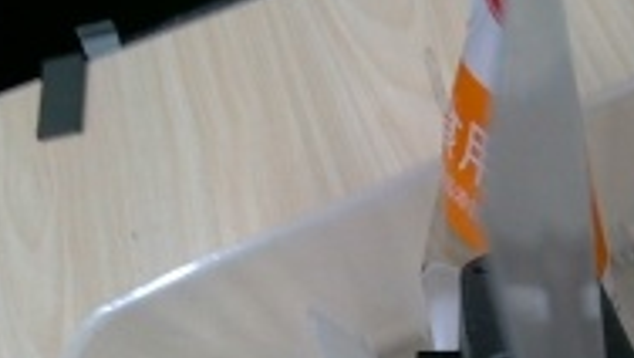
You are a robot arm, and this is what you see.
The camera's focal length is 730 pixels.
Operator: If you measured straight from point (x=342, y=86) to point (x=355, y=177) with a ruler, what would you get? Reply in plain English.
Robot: About 4.7 centimetres.
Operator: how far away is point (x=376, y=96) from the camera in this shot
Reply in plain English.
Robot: Around 32.4 centimetres.
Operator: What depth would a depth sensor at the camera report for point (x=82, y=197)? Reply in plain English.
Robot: The camera is 34.5 centimetres from point (x=82, y=197).
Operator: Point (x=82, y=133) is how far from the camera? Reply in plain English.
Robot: I'd estimate 36.2 centimetres.
